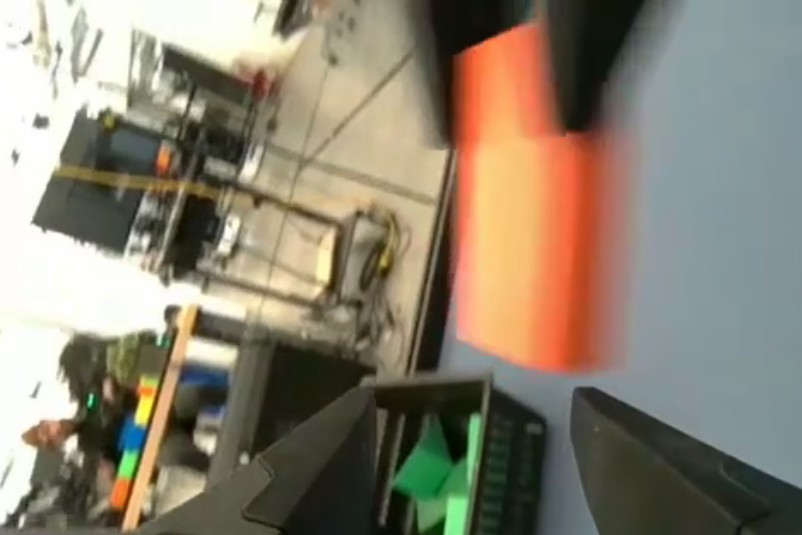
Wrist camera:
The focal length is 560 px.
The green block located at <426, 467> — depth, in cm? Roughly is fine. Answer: It's roughly 34 centimetres from the lens.
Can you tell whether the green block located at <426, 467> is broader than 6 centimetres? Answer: Nope.
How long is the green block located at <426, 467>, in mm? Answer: around 41 millimetres
